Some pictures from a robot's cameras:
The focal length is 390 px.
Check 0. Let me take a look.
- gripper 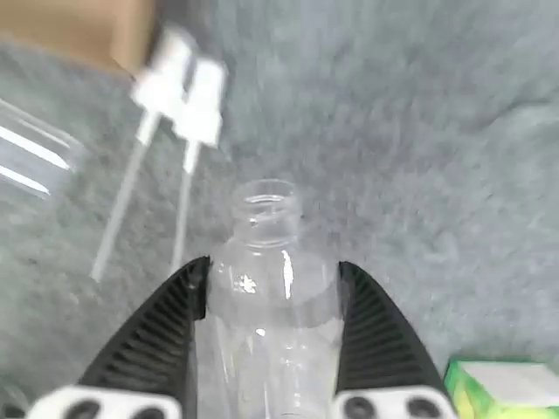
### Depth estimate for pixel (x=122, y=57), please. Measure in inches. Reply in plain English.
Relative to the camera, pixel (x=122, y=57) sits at a depth of 6.3 inches.

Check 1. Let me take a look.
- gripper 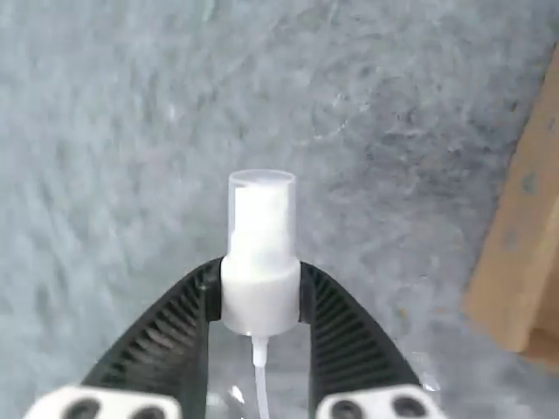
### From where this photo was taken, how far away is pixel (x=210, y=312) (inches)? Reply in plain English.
From the viewpoint of this photo, pixel (x=210, y=312) is 4.6 inches away.

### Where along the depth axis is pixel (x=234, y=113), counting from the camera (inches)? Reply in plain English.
In camera coordinates, pixel (x=234, y=113) has a depth of 7.8 inches.

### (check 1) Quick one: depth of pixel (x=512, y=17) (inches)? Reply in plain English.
Seen from the camera, pixel (x=512, y=17) lies at a depth of 7.1 inches.

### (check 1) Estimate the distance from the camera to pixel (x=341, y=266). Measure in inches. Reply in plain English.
Measured from the camera, pixel (x=341, y=266) is 7.5 inches away.

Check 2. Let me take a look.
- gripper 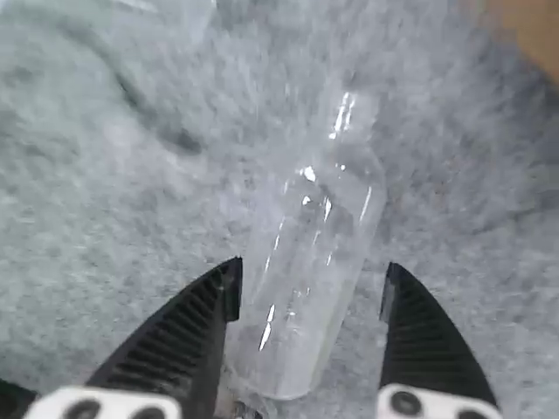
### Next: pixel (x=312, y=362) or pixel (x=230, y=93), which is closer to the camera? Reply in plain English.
Looking at pixel (x=312, y=362) and pixel (x=230, y=93), the camera sits closer to pixel (x=230, y=93).

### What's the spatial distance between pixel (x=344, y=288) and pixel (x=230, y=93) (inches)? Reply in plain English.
Straight-line distance, pixel (x=344, y=288) to pixel (x=230, y=93): 3.8 inches.

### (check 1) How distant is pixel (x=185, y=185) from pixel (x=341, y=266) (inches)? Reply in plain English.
The estimated distance from pixel (x=185, y=185) to pixel (x=341, y=266) is 3.5 inches.

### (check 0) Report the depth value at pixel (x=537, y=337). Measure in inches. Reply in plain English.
The range from the camera to pixel (x=537, y=337) is 12.5 inches.

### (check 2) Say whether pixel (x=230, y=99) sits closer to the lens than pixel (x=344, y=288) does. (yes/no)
Yes

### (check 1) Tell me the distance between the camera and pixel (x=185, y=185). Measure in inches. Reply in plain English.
As far as I can tell, pixel (x=185, y=185) is 8.0 inches from the camera.

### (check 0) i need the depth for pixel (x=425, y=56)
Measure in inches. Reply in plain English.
Pixel (x=425, y=56) has a depth from the camera of 9.6 inches.

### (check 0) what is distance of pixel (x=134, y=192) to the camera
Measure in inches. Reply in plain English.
Looking through the camera, pixel (x=134, y=192) is about 8.8 inches away.

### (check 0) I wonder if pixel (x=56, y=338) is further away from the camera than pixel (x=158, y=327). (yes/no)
Yes

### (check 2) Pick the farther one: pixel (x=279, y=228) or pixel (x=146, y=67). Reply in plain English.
Of pixel (x=279, y=228) and pixel (x=146, y=67), the one farther from the camera is pixel (x=279, y=228).

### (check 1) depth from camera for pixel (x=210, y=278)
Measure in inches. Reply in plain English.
Looking through the camera, pixel (x=210, y=278) is about 4.7 inches away.

